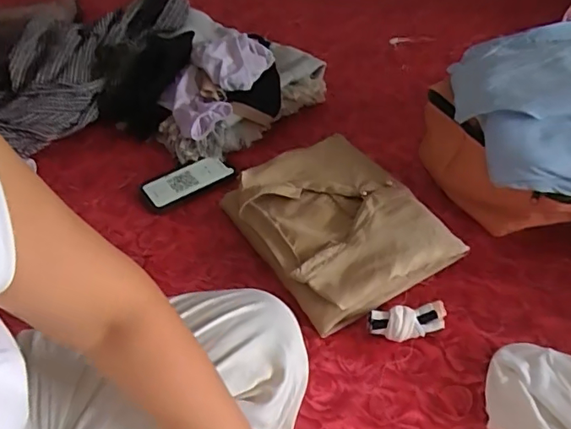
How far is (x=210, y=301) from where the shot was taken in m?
0.542

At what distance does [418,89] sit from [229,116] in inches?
13.76

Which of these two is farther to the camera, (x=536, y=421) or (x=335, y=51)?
(x=335, y=51)

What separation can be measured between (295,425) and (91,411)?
0.211 meters

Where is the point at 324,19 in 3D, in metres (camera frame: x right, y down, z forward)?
(0.090, -0.446, 1.216)

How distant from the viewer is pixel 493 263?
2.270ft

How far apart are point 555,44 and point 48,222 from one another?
65.8 centimetres

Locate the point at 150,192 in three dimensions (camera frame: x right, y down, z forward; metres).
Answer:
(-0.208, -0.035, 0.822)

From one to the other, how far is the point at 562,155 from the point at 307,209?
32.6cm

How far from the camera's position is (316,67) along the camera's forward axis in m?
0.974

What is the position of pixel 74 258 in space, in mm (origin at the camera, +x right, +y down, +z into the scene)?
(-138, 29, 349)

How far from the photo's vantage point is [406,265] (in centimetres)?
64.4

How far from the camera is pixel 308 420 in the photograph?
0.580 m

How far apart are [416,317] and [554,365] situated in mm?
151

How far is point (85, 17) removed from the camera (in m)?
1.198

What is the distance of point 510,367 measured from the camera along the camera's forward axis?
1.871ft

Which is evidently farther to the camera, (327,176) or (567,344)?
(327,176)

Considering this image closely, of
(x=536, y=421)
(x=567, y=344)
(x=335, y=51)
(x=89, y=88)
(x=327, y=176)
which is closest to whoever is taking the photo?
(x=536, y=421)

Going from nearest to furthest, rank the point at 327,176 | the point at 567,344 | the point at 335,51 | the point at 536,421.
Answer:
1. the point at 536,421
2. the point at 567,344
3. the point at 327,176
4. the point at 335,51

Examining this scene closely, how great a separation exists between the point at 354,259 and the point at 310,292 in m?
0.068

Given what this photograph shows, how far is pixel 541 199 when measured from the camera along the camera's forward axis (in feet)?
2.156

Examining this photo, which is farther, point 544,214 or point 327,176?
point 327,176

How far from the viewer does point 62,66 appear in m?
0.942
